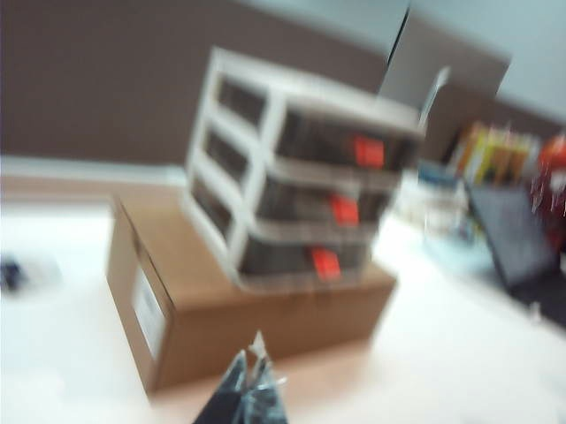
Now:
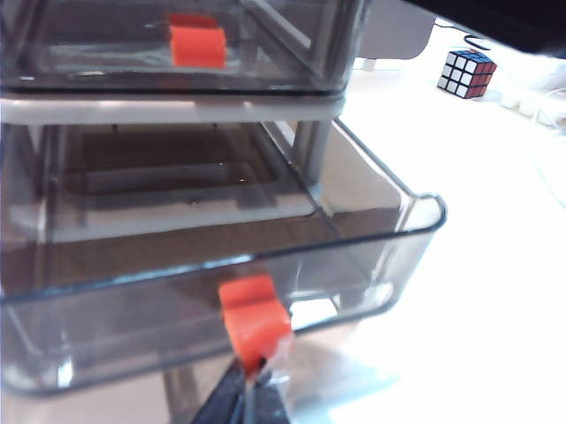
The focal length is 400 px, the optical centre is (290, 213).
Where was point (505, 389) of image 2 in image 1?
[461, 386]
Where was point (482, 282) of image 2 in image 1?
[431, 331]
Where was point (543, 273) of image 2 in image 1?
[461, 325]
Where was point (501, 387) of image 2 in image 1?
[459, 386]
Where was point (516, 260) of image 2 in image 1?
[445, 318]
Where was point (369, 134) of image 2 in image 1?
hidden
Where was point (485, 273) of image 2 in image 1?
[431, 326]
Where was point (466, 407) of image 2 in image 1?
[446, 396]
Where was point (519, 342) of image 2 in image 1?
[460, 363]
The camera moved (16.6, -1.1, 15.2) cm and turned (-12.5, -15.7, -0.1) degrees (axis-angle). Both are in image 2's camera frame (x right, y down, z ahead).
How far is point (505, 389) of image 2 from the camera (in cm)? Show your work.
In image 1: (461, 386)
Lens distortion: small
With the camera's turn undone = (461, 386) rotated by (12.5, 15.7, 0.1) degrees = (592, 310)
Shift in x = 592 − 505 = 87 px
Pixels from centre = 592 − 290 = 302 px
Depth = (focal length × move right − pixels from centre × move ahead) / shift = (400 × 16.6 − 302 × 15.2) / 87 = (6640 − 4590.4) / 87 = 2049.6 / 87 = 23.6 cm
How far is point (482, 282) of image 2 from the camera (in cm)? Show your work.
In image 1: (431, 331)
Lens distortion: small
With the camera's turn undone = (431, 331) rotated by (12.5, 15.7, 0.1) degrees = (562, 251)
Shift in x = 562 − 482 = 80 px
Pixels from centre = 562 − 290 = 272 px
Depth = (focal length × move right − pixels from centre × move ahead) / shift = (400 × 16.6 − 272 × 15.2) / 80 = (6640 − 4134.4) / 80 = 2505.6 / 80 = 31.3 cm
